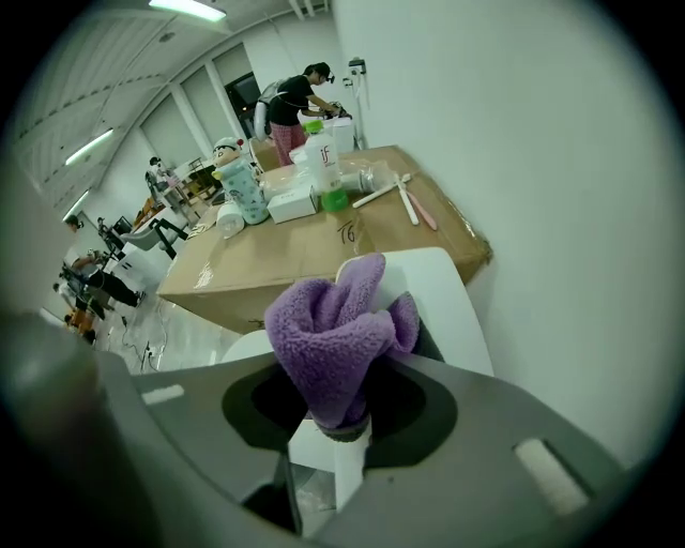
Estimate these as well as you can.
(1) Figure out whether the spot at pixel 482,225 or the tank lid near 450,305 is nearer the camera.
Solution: tank lid near 450,305
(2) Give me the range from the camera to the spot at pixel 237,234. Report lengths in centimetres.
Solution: 40.2
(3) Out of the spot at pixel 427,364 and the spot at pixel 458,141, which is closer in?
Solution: spot at pixel 427,364
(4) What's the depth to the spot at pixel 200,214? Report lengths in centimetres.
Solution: 213.2
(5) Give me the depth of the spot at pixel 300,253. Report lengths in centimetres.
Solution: 30.8
